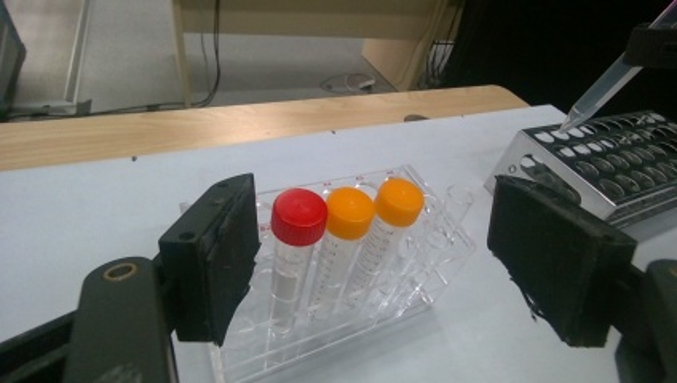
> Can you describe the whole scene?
A black gripper is held open around a clear plastic rack on a white surface, with three capped tubes standing in the rack. To the right there is a metal rack with rows of holes, and a pipette-like tip points down towards it. A strip of light wood and a floor with cables can be seen in the background.
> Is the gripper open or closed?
The gripper is open, with a wide gap between its two jaws.
> Which of the point at (x=476, y=47) and the point at (x=106, y=142) is at the front, depth-wise?
The point at (x=106, y=142), I think.
> What's the 3D distance the metal rack at (x=613, y=160) to the point at (x=106, y=142)? I need it in inches.
Best guess: 19.1 inches.
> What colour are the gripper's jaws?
Black.
> Please tell me the depth of the metal rack at (x=613, y=160) as seen from the camera. I need it in inches.
12.4 inches, roughly.
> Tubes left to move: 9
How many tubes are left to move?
9 tubes
